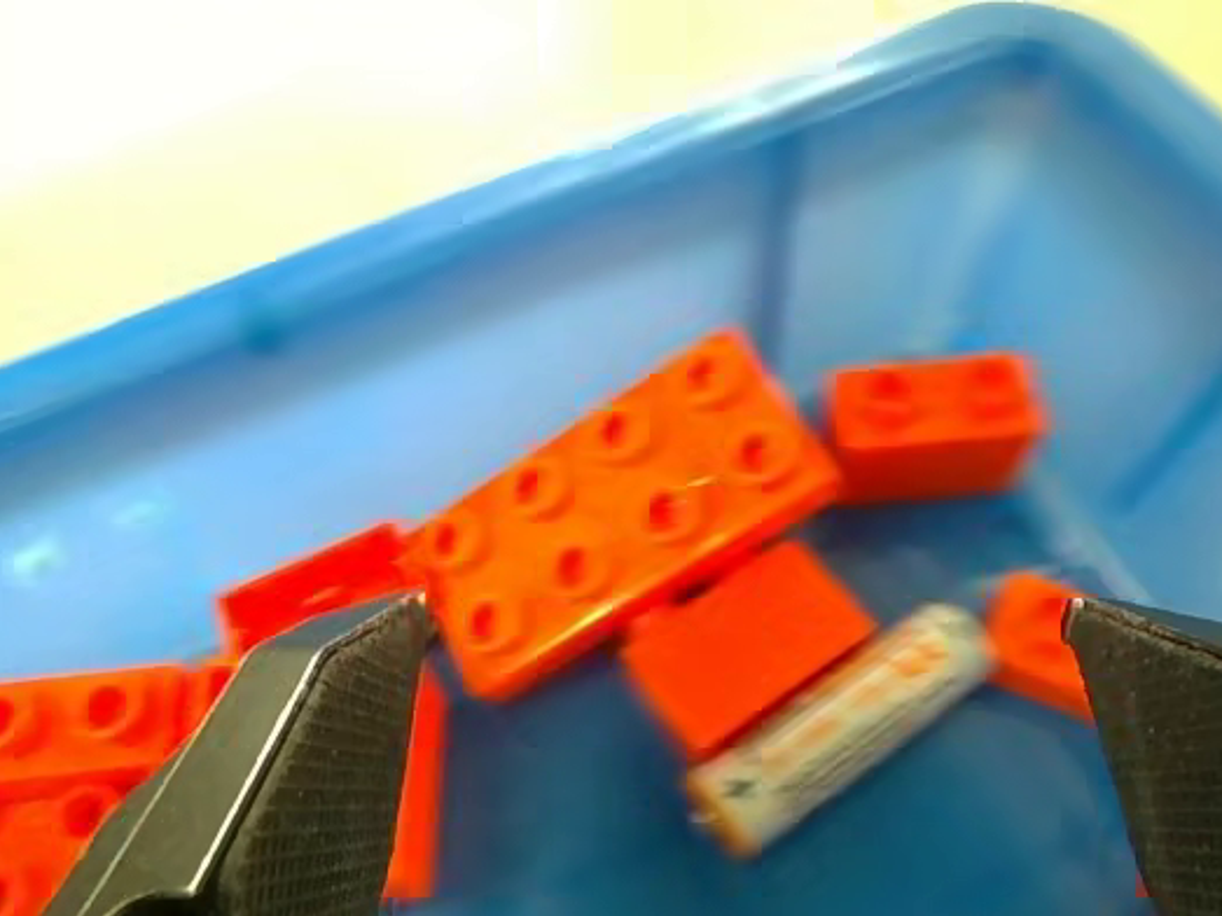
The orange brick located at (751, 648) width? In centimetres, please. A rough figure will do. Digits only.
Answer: 2
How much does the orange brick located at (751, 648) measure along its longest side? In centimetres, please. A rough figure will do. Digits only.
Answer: 4
